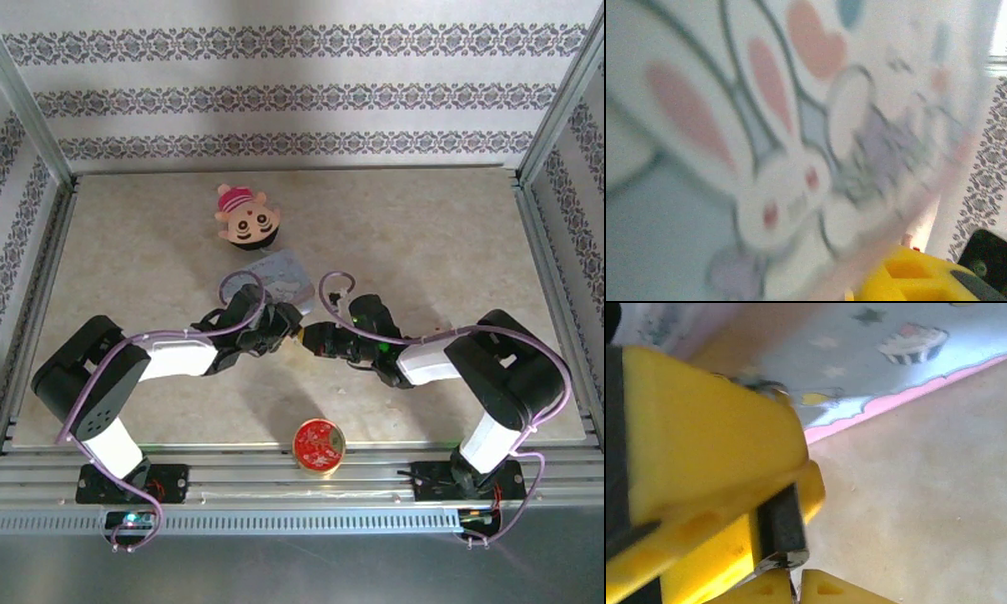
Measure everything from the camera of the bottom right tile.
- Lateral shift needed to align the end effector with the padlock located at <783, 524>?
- Should be 0.003 metres left.
